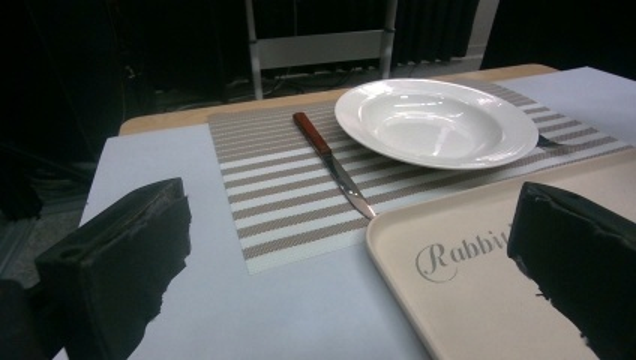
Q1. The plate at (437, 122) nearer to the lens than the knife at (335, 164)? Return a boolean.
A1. False

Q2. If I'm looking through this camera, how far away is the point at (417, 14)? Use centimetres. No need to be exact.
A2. Seen from the camera, the point at (417, 14) lies at a depth of 228 centimetres.

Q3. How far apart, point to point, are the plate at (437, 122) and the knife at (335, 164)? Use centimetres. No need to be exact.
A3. distance from the plate at (437, 122) to the knife at (335, 164) is roughly 16 centimetres

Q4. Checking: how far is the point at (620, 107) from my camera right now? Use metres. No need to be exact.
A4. The depth of the point at (620, 107) is 0.46 metres.

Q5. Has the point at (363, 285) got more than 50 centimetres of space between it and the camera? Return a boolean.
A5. False

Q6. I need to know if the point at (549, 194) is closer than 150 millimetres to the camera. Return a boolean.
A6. True

